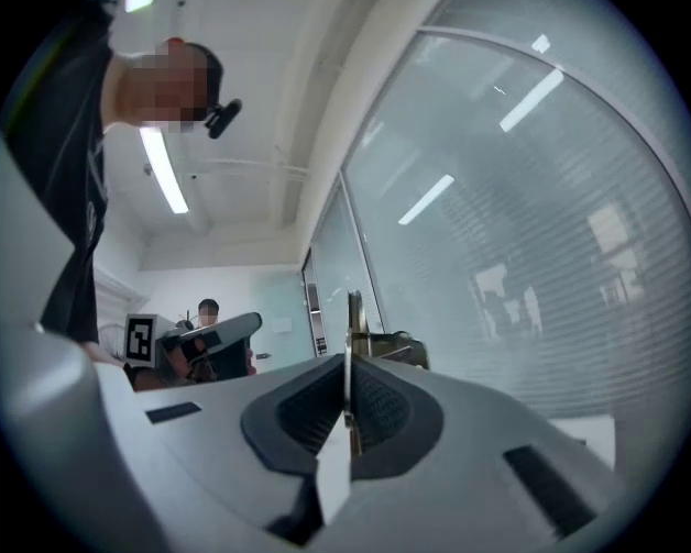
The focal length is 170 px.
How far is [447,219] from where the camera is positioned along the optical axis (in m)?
0.500

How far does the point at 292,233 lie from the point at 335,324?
98.15 inches

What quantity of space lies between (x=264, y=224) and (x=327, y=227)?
2.266 metres

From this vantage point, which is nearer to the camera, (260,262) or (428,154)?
(428,154)

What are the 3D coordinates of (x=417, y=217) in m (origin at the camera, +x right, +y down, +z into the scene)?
(0.292, -0.241, 0.620)

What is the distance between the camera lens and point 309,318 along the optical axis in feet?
9.059

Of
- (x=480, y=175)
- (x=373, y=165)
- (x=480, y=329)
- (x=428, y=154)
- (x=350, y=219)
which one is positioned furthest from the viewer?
(x=350, y=219)

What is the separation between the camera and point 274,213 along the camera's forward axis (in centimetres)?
280.7

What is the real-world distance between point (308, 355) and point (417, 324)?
237.7cm

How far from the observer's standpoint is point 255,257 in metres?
2.899

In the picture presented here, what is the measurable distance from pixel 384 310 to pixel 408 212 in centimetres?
49.9

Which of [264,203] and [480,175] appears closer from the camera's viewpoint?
[480,175]

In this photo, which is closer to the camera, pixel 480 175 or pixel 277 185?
pixel 480 175

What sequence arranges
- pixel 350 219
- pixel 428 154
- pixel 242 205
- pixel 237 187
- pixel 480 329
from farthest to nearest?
pixel 242 205 → pixel 237 187 → pixel 350 219 → pixel 428 154 → pixel 480 329

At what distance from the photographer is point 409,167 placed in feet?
2.008

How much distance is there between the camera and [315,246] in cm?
199.7

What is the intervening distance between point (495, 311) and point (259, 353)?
2823mm

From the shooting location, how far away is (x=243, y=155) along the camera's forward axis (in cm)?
172.3

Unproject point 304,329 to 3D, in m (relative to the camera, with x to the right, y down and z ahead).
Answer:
(-0.689, 0.884, 2.661)

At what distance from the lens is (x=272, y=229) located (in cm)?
319.4

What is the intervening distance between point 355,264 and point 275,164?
1.924m

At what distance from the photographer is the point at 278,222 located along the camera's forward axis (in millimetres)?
3082

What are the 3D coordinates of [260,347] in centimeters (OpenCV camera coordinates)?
(-133.2, 112.2, 231.6)
